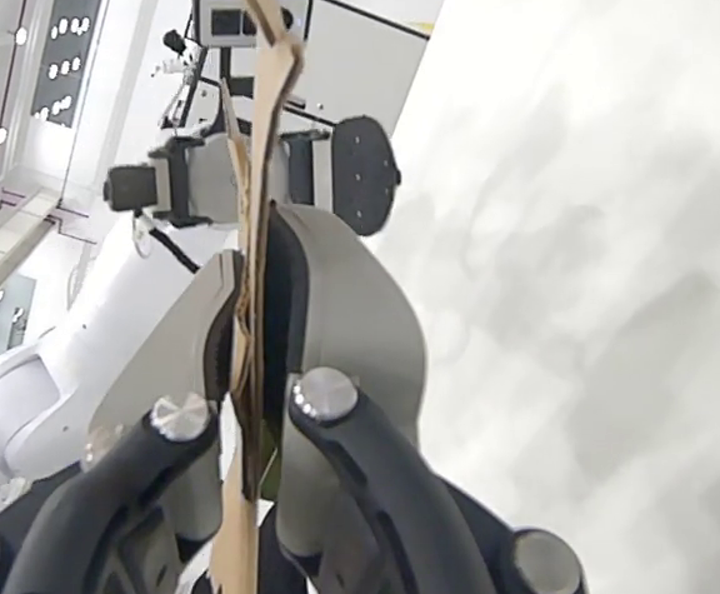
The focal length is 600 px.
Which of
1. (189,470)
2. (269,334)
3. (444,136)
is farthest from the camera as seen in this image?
(444,136)

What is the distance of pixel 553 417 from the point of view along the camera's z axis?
0.312 meters

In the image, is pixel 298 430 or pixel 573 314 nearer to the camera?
pixel 298 430

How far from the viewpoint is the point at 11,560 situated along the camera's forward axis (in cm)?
6.9

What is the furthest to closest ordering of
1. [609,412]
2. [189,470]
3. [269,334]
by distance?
1. [609,412]
2. [269,334]
3. [189,470]

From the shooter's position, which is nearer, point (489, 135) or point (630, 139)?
point (630, 139)

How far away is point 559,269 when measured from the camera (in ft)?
1.087

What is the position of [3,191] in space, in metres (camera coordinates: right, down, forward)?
(-3.981, -1.175, 6.053)

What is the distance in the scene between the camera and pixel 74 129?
586.7 centimetres

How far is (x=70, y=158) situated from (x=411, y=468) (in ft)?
22.489

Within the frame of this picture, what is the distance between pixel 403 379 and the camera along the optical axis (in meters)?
0.097

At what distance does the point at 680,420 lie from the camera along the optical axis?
243 millimetres

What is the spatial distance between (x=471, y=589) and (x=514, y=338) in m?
0.299

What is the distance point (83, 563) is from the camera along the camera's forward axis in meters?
0.065

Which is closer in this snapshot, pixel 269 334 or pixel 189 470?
pixel 189 470

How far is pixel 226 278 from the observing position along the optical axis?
11.1cm

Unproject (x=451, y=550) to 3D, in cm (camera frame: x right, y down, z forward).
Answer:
(1.0, 2.8, 7.0)

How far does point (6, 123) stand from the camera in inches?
231.78

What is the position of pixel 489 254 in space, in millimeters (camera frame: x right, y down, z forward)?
(84, -30, 402)

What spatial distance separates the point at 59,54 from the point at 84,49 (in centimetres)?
28.8

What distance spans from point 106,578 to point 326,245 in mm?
64

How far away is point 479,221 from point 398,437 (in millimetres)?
356

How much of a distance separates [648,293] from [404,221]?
299 millimetres
